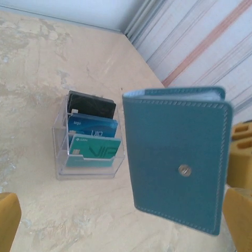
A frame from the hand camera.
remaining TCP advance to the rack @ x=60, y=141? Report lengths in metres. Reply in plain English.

Ignoring sideways offset, the rack @ x=60, y=141 is ahead of the fingertips along the tool axis by 0.22 m.

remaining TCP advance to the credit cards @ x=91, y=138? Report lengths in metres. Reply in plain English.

Ignoring sideways offset, the credit cards @ x=91, y=138 is ahead of the fingertips along the tool axis by 0.21 m.

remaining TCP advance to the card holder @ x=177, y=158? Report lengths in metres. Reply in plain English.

Ignoring sideways offset, the card holder @ x=177, y=158 is ahead of the fingertips along the tool axis by 0.05 m.

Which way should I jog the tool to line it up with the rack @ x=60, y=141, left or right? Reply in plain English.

Measured against the claw, the rack @ x=60, y=141 lies left.

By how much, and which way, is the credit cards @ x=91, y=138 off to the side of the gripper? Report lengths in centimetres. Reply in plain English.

To line the gripper up with the credit cards @ x=91, y=138, it needs to move 4 cm left.

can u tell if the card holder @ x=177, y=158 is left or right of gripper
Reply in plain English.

Relative to my fingers, the card holder @ x=177, y=158 is on my right.

